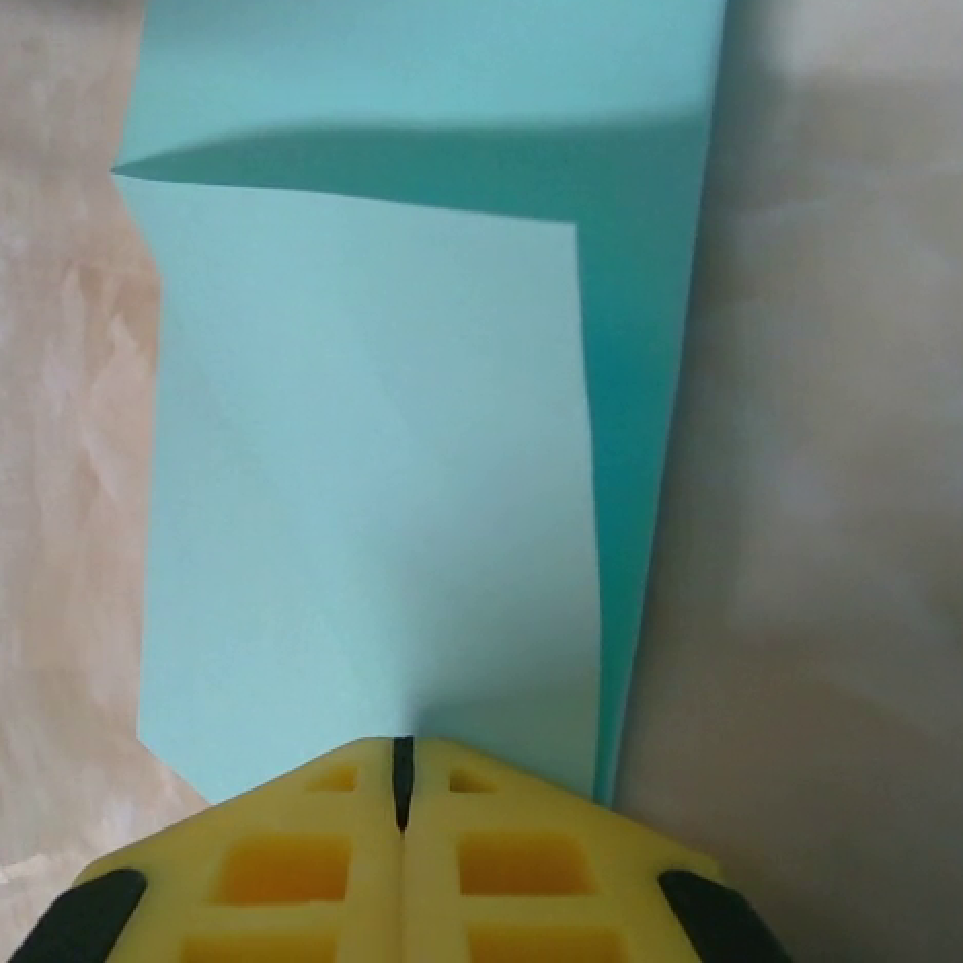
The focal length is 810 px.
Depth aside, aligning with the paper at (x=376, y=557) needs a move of 0.00 meters left and 0.02 meters up.
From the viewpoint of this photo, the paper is 0.10 meters away.
